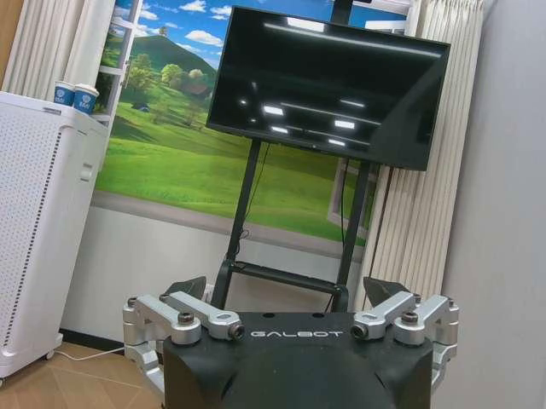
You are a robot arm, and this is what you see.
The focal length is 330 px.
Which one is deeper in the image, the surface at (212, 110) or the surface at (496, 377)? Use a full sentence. Ranking the surface at (496, 377) and the surface at (212, 110) by depth, the farther comes out as the surface at (212, 110).
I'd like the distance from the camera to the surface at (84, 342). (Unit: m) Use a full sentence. The distance from the camera to the surface at (84, 342) is 1.64 m.
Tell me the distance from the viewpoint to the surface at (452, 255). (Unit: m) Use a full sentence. As far as I can tell, the surface at (452, 255) is 1.53 m from the camera.
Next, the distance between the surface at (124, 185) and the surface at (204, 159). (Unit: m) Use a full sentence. The real-world distance between the surface at (124, 185) and the surface at (204, 159) is approximately 0.42 m.
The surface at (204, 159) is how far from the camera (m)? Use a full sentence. From the lens, the surface at (204, 159) is about 1.68 m away.
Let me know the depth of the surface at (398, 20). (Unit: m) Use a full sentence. The estimated depth of the surface at (398, 20) from the camera is 1.67 m.
